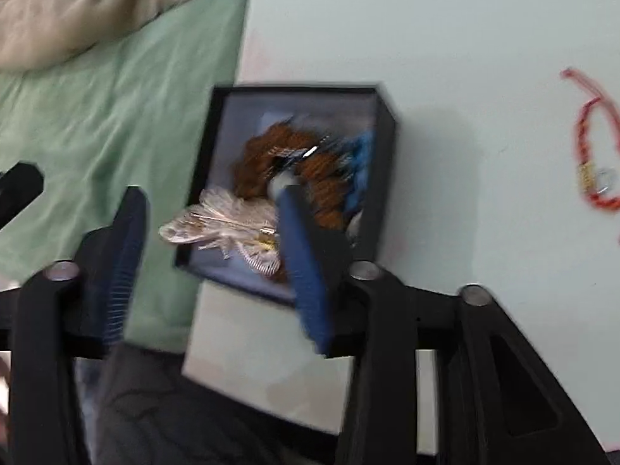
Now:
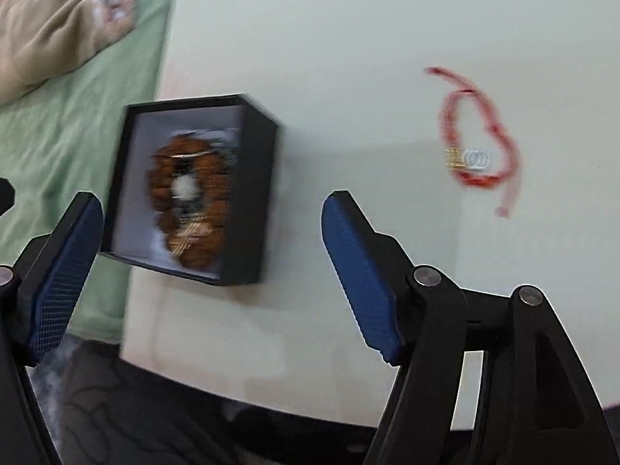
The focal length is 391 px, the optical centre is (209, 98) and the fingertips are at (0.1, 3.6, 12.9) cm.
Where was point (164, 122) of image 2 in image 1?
[257, 106]
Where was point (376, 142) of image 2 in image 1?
[503, 150]
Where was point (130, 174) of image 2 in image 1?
[214, 166]
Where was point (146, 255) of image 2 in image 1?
[225, 265]
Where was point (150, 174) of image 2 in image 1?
[235, 168]
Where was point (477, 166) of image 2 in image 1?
[605, 187]
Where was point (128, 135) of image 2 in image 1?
[215, 121]
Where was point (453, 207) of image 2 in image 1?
[578, 230]
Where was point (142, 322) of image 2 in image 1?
[210, 338]
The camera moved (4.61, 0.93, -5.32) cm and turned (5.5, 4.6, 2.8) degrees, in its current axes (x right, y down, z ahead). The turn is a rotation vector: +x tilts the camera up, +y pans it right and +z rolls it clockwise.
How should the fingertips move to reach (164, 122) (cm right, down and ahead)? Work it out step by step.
Same point in image 1: (257, 106)
Lens distortion: small
With the camera's turn undone = (257, 106) rotated by (-5.5, -4.6, -2.8) degrees = (227, 142)
Shift in x = 227 - 164 = 63 px
Pixels from centre = 227 - 209 = 18 px
Depth = (focal length · move right - pixels from centre · move ahead) / shift = (391 · 4.61 - 18 · (-5.32)) / 63 = (1802.51 - (-95.76)) / 63 = 1898.27 / 63 = 30.1 cm
Right of the camera = (x - centre x) · depth / focal length = (164 - 209) · 30.1 / 391 = -3.5 cm
Down from the camera = (y - centre y) · depth / focal length = (122 - 98) · 30.1 / 391 = 1.8 cm
From the fingertips = (right, down, depth) - fingertips = (-3.5, 1.8, 30.1) - (0.1, 3.6, 12.9) = (-3.6, -1.8, 17.2) cm
If I closed now, would that point be between the fingertips? no
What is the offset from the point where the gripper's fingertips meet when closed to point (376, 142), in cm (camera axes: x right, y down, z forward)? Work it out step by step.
Same point in image 1: (503, 150)
Lens distortion: too large to triangulate
Depth by eye ≈ 23.1 cm
Right of the camera ≈ 10.6 cm
Down from the camera ≈ 2.8 cm
From the fingertips = (right, down, depth) - fingertips = (10.6, 2.8, 23.1) - (0.1, 3.6, 12.9) = (10.5, -0.8, 10.2) cm
If I closed now, would that point be between the fingertips? no
